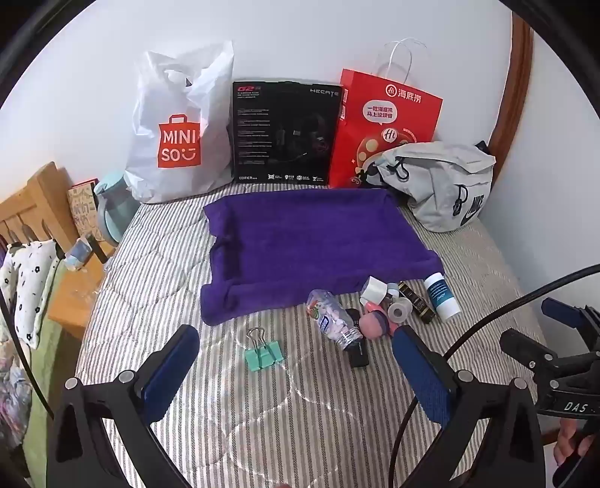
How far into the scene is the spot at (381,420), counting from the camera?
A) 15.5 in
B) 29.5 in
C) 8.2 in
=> C)
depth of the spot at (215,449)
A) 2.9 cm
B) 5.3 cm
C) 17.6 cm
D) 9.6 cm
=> C)
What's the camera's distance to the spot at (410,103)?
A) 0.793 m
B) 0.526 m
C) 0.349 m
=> C)
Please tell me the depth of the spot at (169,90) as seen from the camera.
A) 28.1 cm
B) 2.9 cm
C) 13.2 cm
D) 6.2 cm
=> A)
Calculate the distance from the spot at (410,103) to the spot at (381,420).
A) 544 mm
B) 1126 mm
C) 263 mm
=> A)
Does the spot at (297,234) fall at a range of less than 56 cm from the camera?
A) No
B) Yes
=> B)
